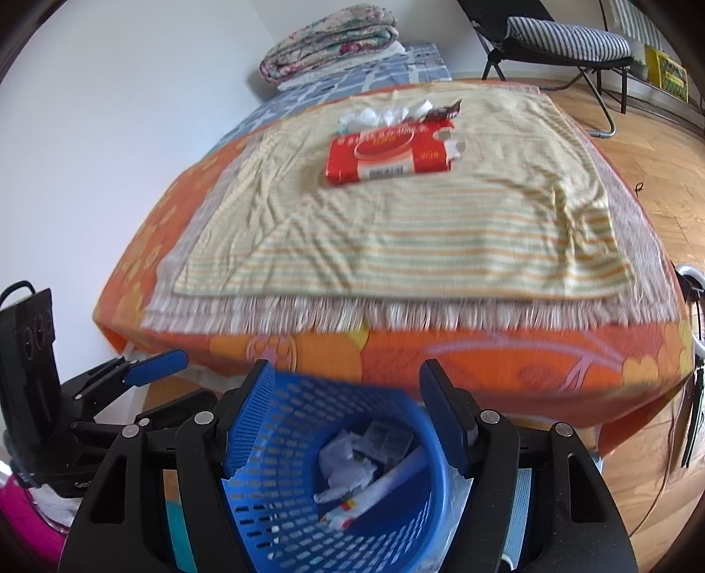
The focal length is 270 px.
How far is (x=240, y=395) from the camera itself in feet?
0.285

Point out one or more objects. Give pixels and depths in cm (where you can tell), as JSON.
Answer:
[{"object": "long white wrapper", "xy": [375, 489], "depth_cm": 32.9}, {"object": "orange flowered sheet", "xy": [484, 357], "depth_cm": 15.5}, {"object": "dark wrapper", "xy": [445, 110], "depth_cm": 25.7}, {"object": "blue mesh basket", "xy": [282, 524]}, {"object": "red tissue pack", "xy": [388, 152], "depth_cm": 26.3}]

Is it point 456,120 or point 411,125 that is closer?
point 411,125

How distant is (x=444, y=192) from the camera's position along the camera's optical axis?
9.15 inches

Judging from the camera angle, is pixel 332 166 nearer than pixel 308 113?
Yes

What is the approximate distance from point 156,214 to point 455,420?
928 millimetres

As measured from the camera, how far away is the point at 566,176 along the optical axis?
0.624ft

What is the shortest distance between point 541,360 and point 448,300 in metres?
0.080

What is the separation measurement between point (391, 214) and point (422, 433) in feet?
0.615

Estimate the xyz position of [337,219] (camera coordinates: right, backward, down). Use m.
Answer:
(-0.009, -0.259, -0.072)

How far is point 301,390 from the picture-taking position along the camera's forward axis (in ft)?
0.987

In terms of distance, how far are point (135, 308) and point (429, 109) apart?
0.567m

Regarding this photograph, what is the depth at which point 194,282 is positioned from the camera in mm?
306

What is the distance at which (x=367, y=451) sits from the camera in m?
0.386

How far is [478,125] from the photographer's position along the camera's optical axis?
11.08 inches

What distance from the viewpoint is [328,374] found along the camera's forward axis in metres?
0.189

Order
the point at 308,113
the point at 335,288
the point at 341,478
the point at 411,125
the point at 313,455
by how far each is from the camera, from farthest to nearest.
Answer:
the point at 308,113, the point at 313,455, the point at 341,478, the point at 411,125, the point at 335,288

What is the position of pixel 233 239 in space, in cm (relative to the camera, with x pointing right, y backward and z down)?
(-14.1, -31.2, -6.7)
